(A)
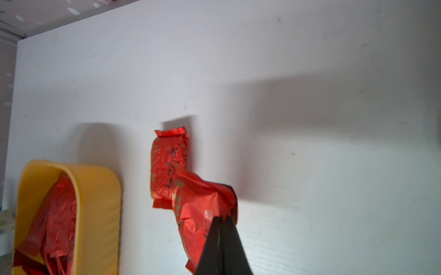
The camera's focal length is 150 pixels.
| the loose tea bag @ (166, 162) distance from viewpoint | 19.6 centimetres |
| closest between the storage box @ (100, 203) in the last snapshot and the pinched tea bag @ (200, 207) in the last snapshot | the pinched tea bag |
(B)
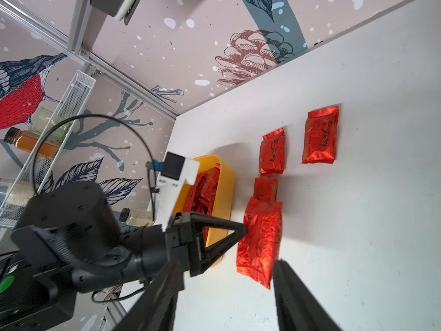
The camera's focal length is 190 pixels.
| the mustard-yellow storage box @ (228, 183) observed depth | 42.6 centimetres |
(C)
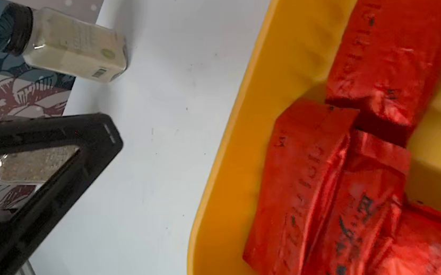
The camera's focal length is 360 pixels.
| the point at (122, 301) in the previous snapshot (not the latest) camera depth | 64.1 centimetres |
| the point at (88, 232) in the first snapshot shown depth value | 19.6 centimetres |
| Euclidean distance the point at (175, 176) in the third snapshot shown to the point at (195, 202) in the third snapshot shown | 3.4 centimetres |
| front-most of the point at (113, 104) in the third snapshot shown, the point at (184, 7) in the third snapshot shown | the point at (184, 7) in the third snapshot shown |
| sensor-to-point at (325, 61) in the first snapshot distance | 15.9 centimetres |
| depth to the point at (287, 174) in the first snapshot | 16.6 centimetres |
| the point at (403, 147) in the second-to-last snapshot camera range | 25.3 centimetres |
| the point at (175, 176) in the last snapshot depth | 33.0 centimetres |
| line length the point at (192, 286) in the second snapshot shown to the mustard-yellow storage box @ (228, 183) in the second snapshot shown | 24.2 centimetres |
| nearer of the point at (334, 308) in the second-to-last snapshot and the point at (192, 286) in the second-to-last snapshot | the point at (334, 308) in the second-to-last snapshot |
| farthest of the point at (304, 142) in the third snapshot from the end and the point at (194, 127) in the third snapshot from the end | the point at (194, 127) in the third snapshot from the end |
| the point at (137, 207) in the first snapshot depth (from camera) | 23.9 centimetres |
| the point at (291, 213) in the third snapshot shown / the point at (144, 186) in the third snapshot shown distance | 19.5 centimetres |
